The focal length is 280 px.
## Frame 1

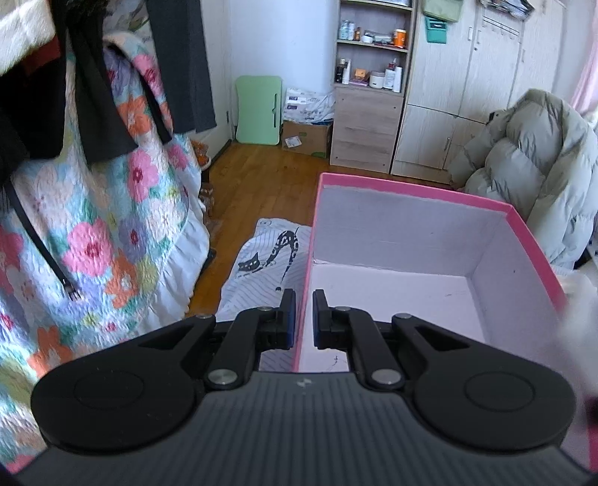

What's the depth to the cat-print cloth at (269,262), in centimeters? It's roughly 29.9cm from the lens.
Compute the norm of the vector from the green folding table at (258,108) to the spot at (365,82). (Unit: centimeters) It comes to 91.1cm.
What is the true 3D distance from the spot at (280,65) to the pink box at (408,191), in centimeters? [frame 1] roughly 208.6cm
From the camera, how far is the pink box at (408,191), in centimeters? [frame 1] That's 23.2cm.
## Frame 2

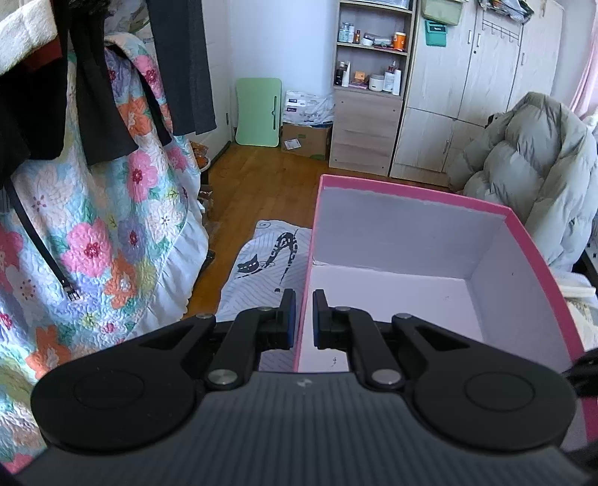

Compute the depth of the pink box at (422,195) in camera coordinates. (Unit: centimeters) 23.3cm or so.
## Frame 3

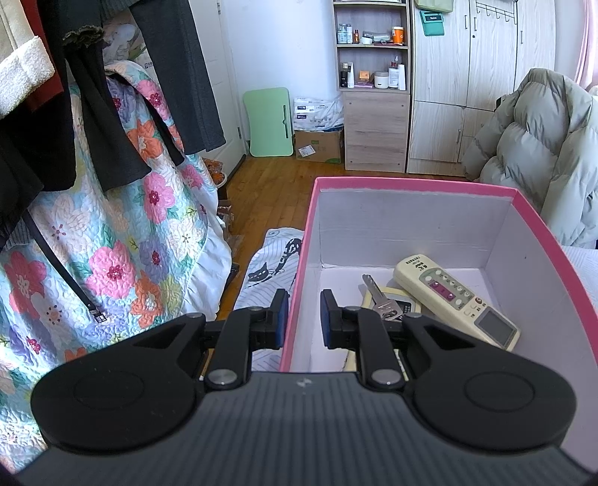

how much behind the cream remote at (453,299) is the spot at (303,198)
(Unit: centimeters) Roughly 156.6cm farther from the camera.
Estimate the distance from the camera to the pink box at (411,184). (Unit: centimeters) Somewhere near 23.2cm.
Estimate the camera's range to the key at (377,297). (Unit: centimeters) Close to 24.5cm.
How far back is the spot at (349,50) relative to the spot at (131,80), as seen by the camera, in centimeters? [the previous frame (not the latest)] The spot at (349,50) sits 99.4cm further back.
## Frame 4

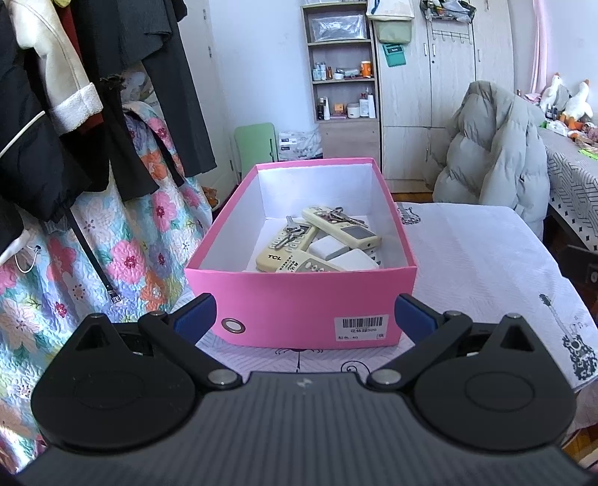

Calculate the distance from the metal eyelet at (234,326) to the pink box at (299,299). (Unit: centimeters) That's roughly 8.4cm.
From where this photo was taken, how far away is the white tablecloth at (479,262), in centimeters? About 35.2cm.
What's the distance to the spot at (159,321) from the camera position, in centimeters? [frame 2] Maybe 86.1cm.
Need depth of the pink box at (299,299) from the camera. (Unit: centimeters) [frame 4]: About 23.2cm.
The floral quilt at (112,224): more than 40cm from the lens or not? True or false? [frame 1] true
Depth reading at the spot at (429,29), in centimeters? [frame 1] Roughly 122.8cm.
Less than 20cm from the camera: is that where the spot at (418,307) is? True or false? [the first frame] false
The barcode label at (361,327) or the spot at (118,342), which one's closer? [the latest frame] the spot at (118,342)
